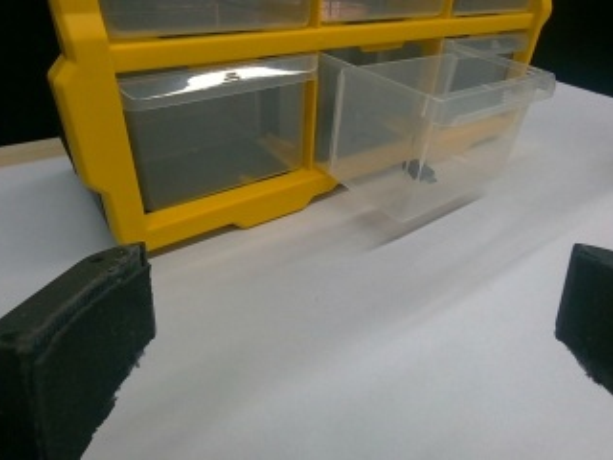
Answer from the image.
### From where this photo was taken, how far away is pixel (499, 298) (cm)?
24.2 cm.

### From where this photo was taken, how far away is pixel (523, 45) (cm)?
37.6 cm.

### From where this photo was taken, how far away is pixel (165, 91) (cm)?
21.0 cm.

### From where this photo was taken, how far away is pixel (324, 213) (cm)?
30.6 cm.

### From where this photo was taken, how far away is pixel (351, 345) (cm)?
21.1 cm.

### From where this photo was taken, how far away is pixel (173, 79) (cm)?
21.2 cm.

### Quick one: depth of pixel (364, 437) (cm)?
17.3 cm.

